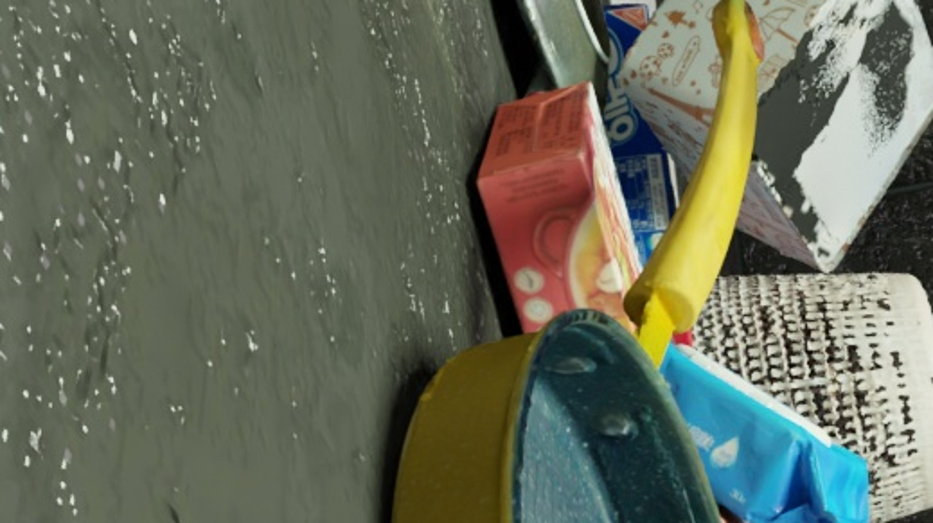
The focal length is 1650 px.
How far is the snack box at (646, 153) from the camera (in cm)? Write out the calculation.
Edges: (607, 5), (655, 247)
Actual span ≈ 13.3 cm
Apparent span = √((655 - 607)² + (247 - 5)²) = 247 px
Depth = focal length × actual span / apparent span = 1650 × 13.3 / 247 = 88.8 cm
